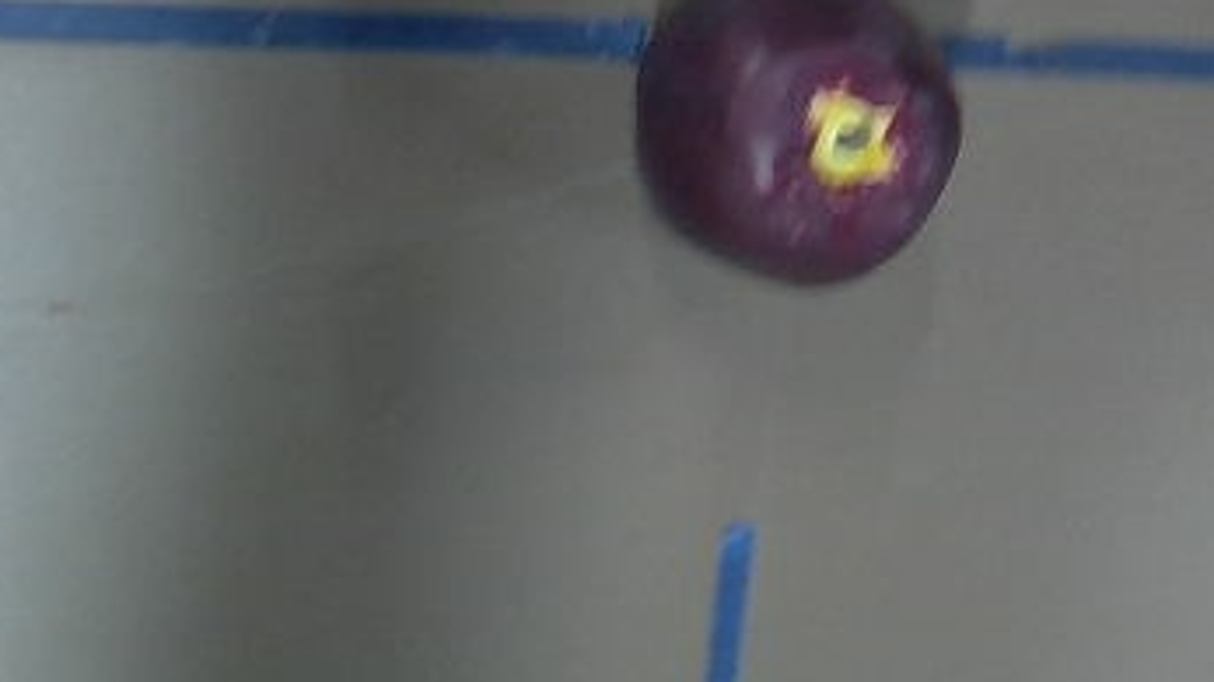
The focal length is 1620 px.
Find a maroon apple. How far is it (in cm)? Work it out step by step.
Pixel: (795, 103)
Edges: (647, 43), (938, 189)
Apparent span = √((938 - 647)² + (189 - 43)²) = 326 px
Real span ≈ 7.5 cm
Depth = focal length × real span / apparent span = 1620 × 7.5 / 326 = 37.3 cm
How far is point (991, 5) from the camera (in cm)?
41.9
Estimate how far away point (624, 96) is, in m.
0.418
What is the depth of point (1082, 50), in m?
0.426
